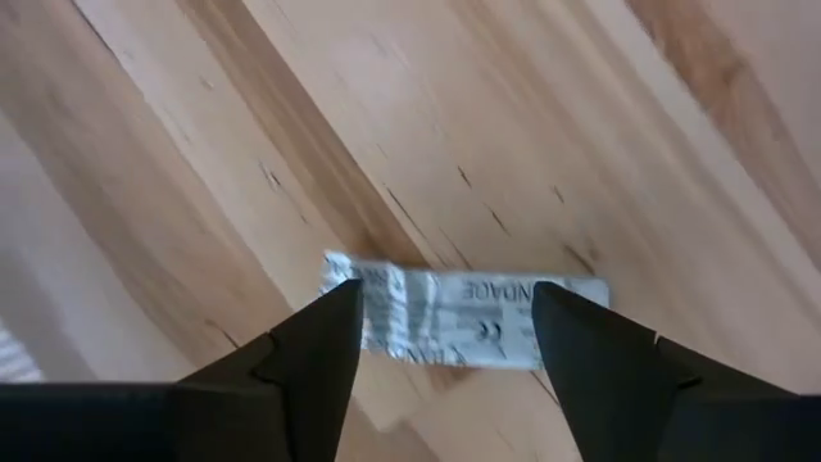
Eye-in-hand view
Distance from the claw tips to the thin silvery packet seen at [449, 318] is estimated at 1.7 centimeters.
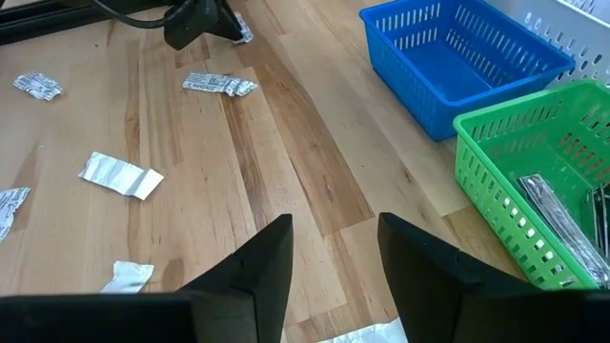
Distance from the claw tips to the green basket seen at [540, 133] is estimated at 22.0 centimeters.
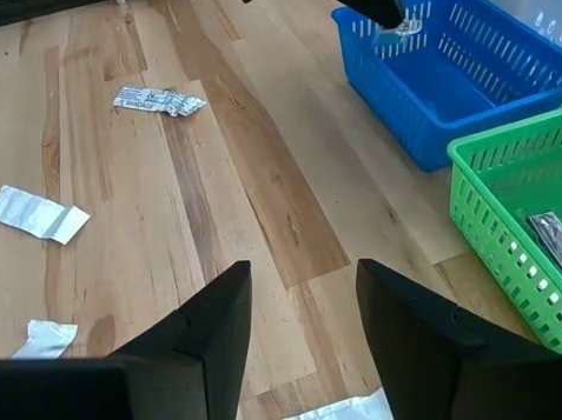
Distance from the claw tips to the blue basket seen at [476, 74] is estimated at 28.6 centimeters.
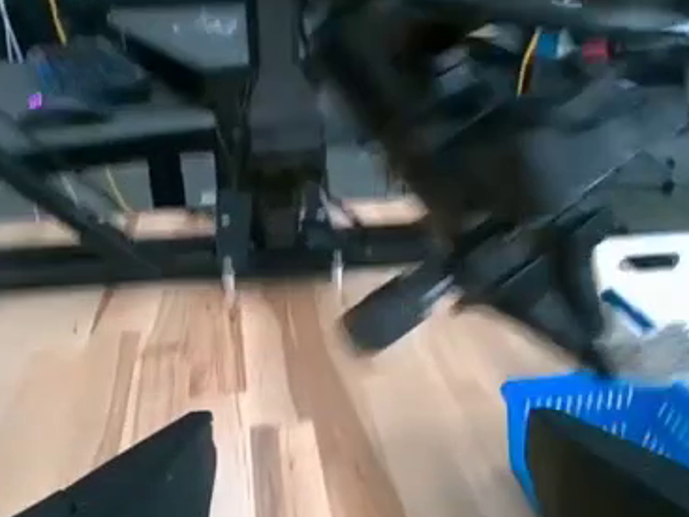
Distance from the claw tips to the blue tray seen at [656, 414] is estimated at 34.8 centimeters.
